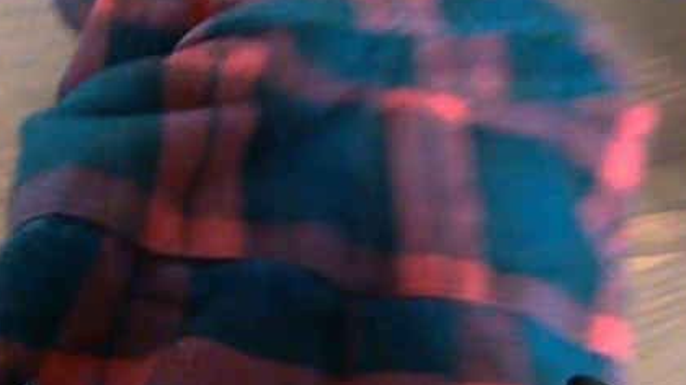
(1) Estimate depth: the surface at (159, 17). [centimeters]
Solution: Roughly 22.5 centimeters from the viewpoint.
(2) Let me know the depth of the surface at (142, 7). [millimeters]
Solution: 226 millimeters.
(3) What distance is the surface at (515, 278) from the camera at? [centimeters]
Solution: I'd say 17.6 centimeters.
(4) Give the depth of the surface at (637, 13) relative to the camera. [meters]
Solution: The depth is 0.311 meters.
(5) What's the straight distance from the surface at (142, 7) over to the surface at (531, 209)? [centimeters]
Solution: Straight line: 17.8 centimeters.
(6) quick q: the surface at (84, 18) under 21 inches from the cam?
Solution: Yes
